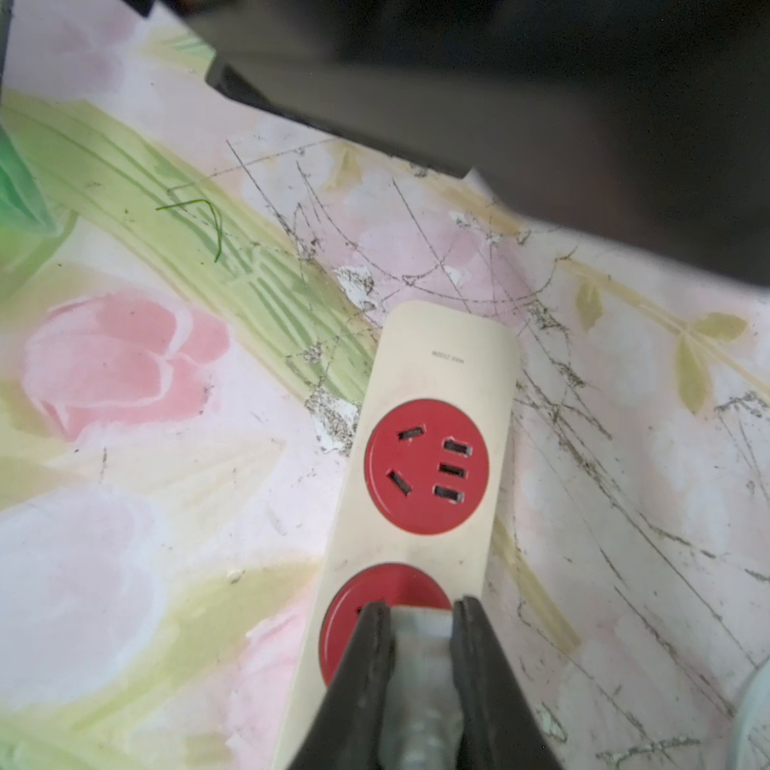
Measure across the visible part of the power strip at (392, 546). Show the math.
True span: about 4.4 cm
Opposite edges: (333, 531), (485, 570)
Span in the image = sqrt((485 - 333)^2 + (570 - 531)^2) = 157 px
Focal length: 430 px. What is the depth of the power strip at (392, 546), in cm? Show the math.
Distance from the camera = focal length * true span / span in the image = 430 * 4.4 / 157 = 12.1 cm
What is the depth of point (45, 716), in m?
0.126
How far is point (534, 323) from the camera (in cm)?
17.6
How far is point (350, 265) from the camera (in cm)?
17.3
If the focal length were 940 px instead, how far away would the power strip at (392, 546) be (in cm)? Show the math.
Distance from the camera = focal length * true span / span in the image = 940 * 4.4 / 157 = 26.3 cm
